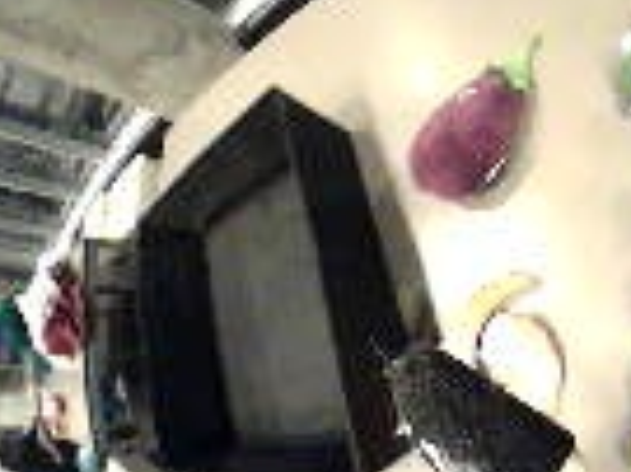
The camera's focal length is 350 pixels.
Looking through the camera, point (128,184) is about 224.0 centimetres away.
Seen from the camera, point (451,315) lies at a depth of 34.2 centimetres.
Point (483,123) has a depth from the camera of 27.0 centimetres.
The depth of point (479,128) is 27.1 centimetres.
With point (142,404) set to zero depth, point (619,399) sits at -213.8 centimetres.
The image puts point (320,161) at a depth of 37.3 centimetres.
